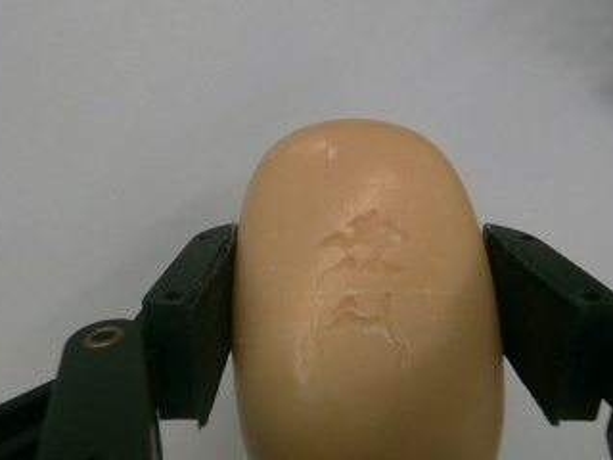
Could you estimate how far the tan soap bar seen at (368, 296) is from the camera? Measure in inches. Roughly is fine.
About 3 in.
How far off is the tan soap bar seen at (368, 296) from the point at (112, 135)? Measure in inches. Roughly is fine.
Estimated: 7 in.
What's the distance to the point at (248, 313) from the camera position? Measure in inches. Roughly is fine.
3 in.
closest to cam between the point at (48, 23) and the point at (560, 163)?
The point at (560, 163) is closer to the camera.
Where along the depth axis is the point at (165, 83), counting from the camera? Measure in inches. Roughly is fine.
9 in or so.
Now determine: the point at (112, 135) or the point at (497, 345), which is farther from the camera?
The point at (112, 135) is more distant.
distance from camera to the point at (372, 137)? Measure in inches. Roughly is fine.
4 in, roughly.
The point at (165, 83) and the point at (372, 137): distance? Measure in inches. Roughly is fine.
~6 in
